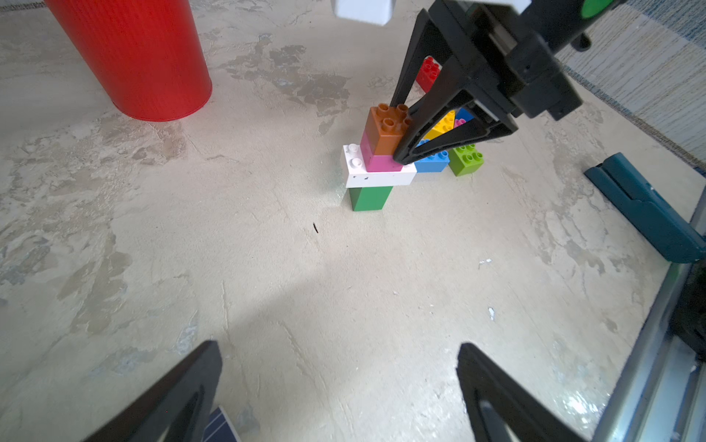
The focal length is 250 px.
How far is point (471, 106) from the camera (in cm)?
16.0
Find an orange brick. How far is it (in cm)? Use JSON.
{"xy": [388, 122], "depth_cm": 19.0}
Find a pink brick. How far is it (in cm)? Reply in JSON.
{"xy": [378, 163], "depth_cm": 20.7}
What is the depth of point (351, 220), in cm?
25.4
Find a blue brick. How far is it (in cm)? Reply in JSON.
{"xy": [435, 163], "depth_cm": 29.3}
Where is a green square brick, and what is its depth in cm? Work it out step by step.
Position in the image: (368, 198)
Opposite edges: (350, 199), (386, 198)
Size in pixels = √((386 - 350)² + (199 - 198)²) = 36 px
Physical size ≈ 3.6 cm
Depth = focal length × physical size / size in pixels = 250 × 3.6 / 36 = 25.0 cm
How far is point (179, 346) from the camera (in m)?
0.182
